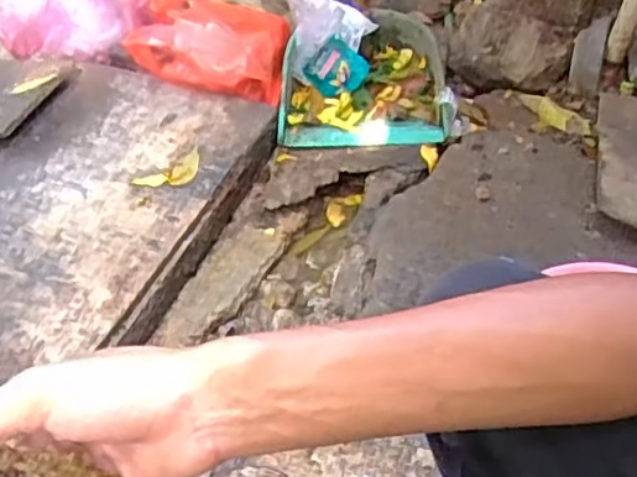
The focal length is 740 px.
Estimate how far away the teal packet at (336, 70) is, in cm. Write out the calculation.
Edges: (317, 52), (358, 88)
Physical size ~ 9.3 cm
Size in the image = sqrt((358 - 317)**2 + (88 - 52)**2) = 55 px
Distance from the camera = focal length * physical size / size in the image = 740 * 9.3 / 55 = 125.1 cm
